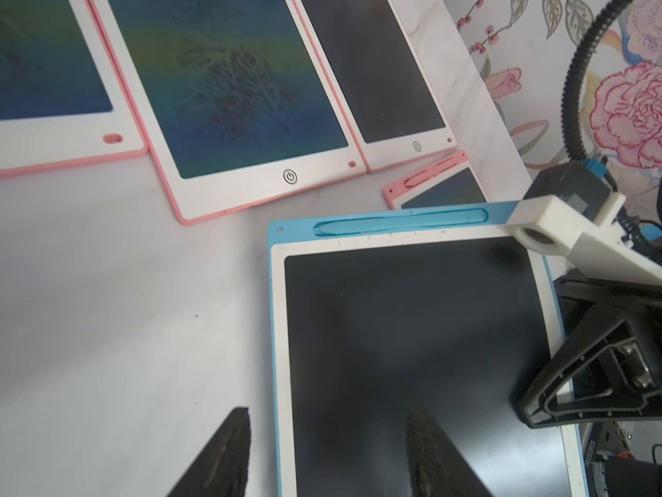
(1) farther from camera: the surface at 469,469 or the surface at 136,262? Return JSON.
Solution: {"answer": "surface at 136,262"}
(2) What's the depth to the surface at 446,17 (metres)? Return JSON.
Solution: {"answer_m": 0.541}
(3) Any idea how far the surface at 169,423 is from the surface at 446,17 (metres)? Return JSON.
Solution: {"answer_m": 0.659}
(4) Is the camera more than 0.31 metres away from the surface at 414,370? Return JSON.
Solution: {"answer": false}
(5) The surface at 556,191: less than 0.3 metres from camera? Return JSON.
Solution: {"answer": true}
